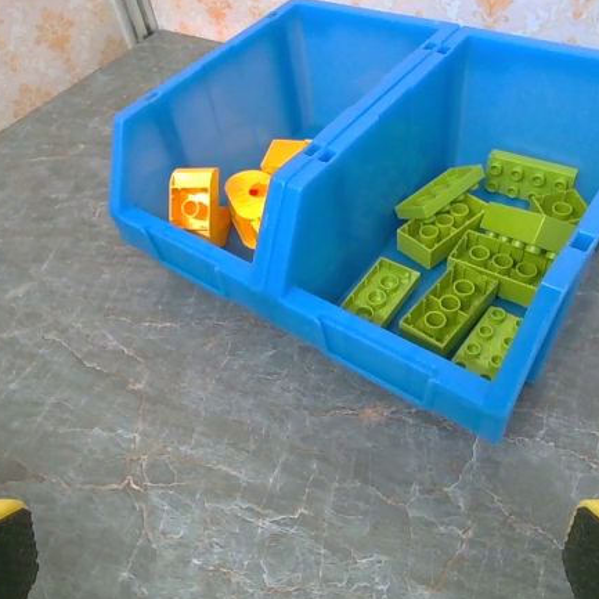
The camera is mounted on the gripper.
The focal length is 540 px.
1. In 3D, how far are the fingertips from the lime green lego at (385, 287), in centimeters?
~29 cm
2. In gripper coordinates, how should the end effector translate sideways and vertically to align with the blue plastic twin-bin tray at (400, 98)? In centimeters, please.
6 cm right; 5 cm up
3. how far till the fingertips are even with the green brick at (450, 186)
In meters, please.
~0.33 m
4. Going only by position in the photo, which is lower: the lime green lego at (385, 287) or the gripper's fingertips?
The gripper's fingertips
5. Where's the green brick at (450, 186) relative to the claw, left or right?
Right
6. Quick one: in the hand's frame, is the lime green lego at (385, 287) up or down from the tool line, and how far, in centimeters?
7 cm down
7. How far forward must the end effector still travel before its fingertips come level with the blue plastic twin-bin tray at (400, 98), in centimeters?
~29 cm
